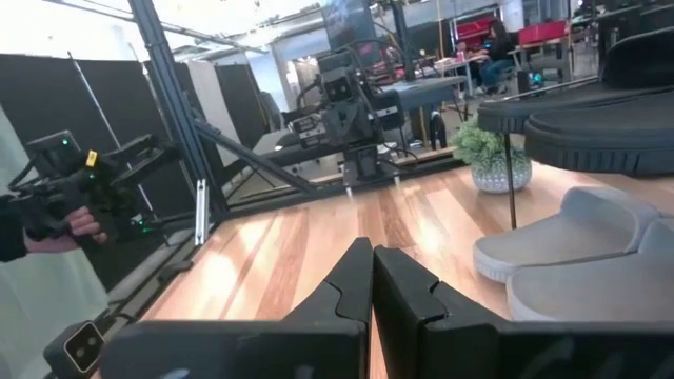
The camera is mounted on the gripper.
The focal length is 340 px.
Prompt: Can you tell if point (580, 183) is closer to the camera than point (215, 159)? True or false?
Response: True

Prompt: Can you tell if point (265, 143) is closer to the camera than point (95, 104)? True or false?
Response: True

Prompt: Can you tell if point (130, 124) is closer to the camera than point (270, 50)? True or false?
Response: True

